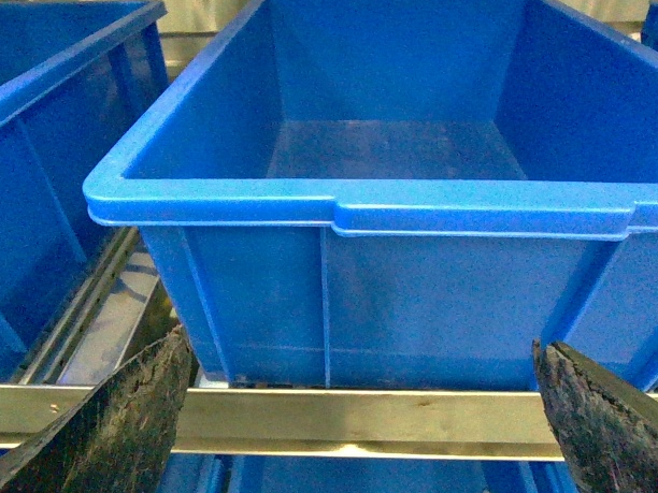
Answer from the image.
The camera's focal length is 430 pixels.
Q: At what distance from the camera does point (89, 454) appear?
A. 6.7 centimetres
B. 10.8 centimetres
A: A
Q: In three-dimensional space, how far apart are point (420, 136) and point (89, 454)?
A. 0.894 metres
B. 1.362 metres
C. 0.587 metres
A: C
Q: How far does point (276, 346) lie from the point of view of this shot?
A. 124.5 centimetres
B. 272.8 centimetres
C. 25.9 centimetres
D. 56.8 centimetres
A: C
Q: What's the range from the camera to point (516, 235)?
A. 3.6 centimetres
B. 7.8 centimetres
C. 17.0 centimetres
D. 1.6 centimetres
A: C
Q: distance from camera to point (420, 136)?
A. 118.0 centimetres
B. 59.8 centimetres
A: B
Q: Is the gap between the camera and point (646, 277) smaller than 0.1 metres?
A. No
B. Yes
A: A
